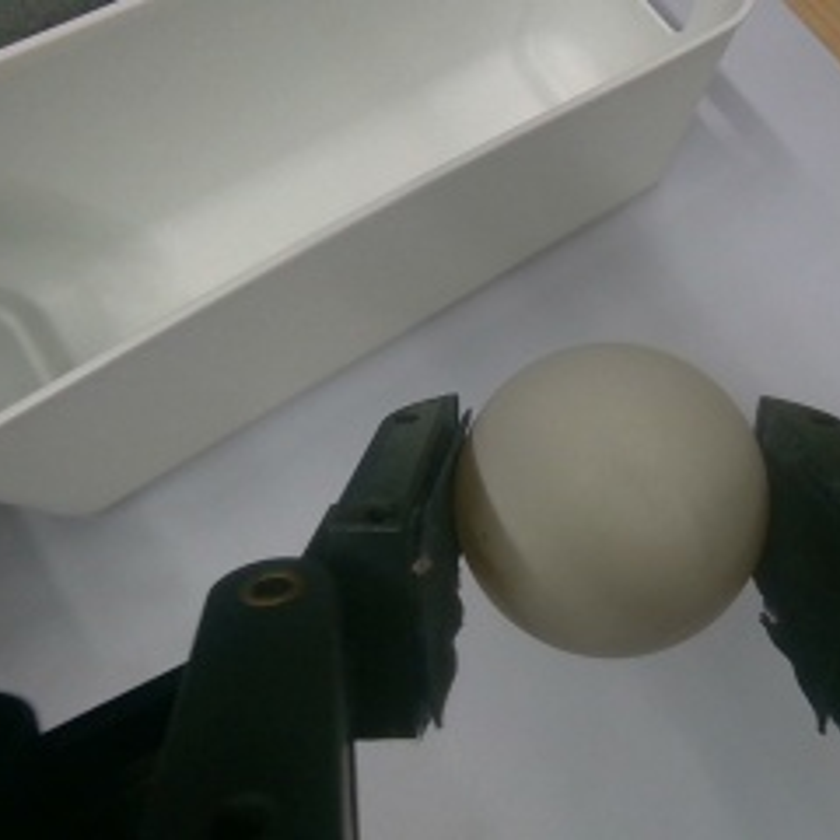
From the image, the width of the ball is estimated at 1.5 inches.
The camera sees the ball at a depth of 3.5 inches.
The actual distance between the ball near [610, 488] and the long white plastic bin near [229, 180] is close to 10.1 inches.
